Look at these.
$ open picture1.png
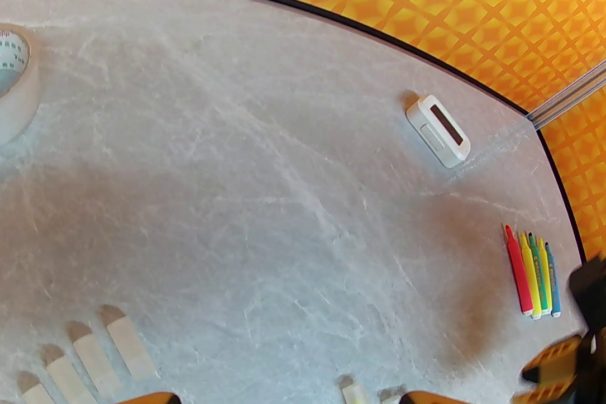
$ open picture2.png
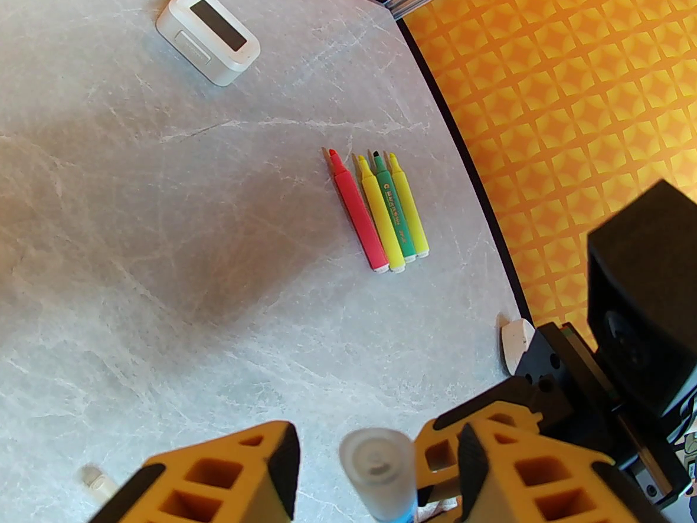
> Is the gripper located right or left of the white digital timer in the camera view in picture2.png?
right
